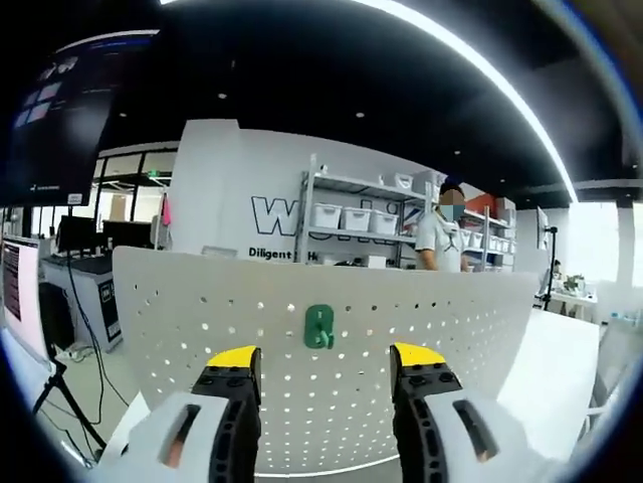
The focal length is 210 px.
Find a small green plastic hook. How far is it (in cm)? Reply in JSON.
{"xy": [319, 327], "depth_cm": 18.2}
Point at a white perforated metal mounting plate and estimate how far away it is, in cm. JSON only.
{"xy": [201, 312], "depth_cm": 16.0}
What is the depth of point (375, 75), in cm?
157.3
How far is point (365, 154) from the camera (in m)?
2.885
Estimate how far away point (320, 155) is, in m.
2.724
